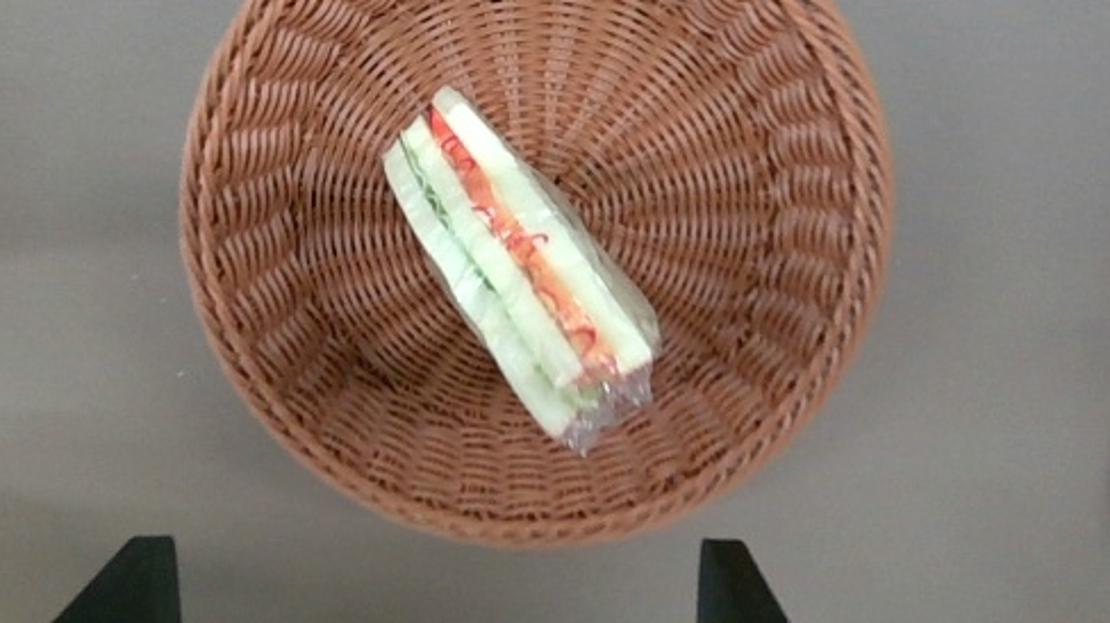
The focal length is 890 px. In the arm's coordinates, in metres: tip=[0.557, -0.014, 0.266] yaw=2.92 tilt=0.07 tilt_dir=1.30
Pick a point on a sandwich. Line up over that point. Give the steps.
Sandwich: pixel (517, 264)
Where the gripper would land: (476, 303)
Error right in the picture ≈ 0.015 m
Error up in the picture ≈ 0.014 m
Picture right, in the arm's axes = (cos(yaw), sin(yaw)) = (cos(2.92), sin(2.92)) = (-0.976, 0.220)
Picture up, in the arm's axes = (-sin(yaw), cos(yaw)) = (-0.220, -0.976)
Move = error right × picture right + error up × picture up = 0.015 × (-0.976, 0.220) + 0.014 × (-0.220, -0.976) = (-0.018, -0.010) m
Goal = tip + move = (0.557, -0.014) + (-0.018, -0.010) = (0.539, -0.024) m
Length of the move = √((-0.018)² + (-0.010)²) = 0.021 m
Lined up before moving (within 0.02 m)? 0.021 ≥ 0.02, so no
